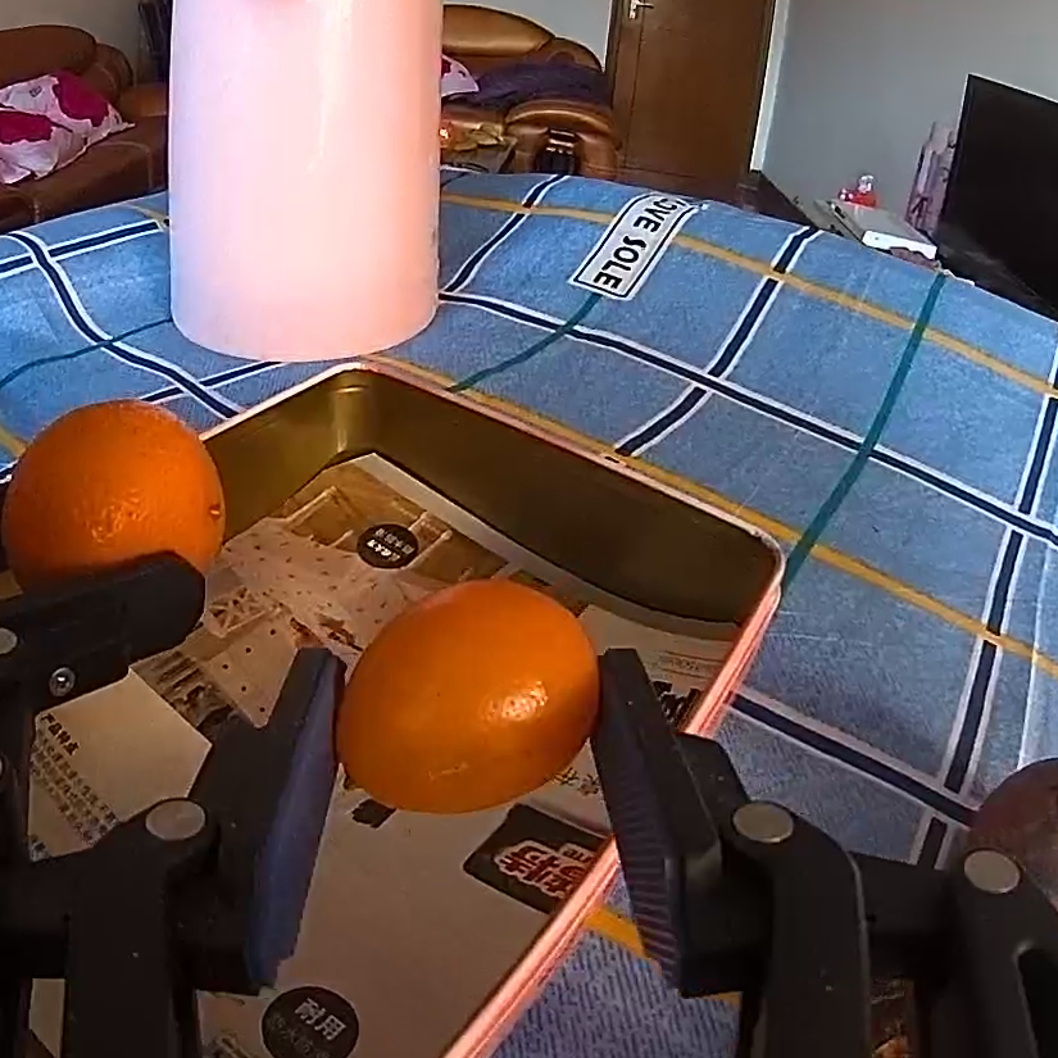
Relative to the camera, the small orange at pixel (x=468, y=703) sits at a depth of 10.1 cm.
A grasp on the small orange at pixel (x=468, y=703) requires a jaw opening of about 3.8 cm.
